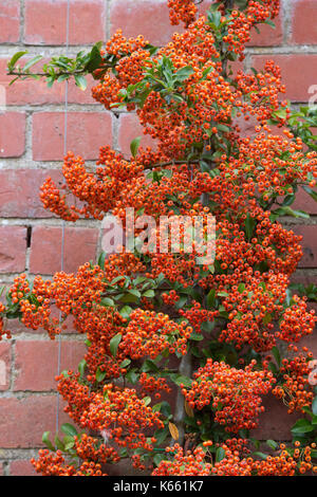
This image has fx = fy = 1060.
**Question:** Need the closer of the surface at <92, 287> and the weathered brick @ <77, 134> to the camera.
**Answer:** The surface at <92, 287>.

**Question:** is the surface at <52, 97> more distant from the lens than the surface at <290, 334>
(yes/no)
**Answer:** Yes.

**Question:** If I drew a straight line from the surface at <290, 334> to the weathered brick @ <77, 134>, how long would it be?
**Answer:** About 0.41 m.

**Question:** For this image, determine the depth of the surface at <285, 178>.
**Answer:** About 1.21 m.

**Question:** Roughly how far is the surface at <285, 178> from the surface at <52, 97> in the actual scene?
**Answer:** About 0.37 m.

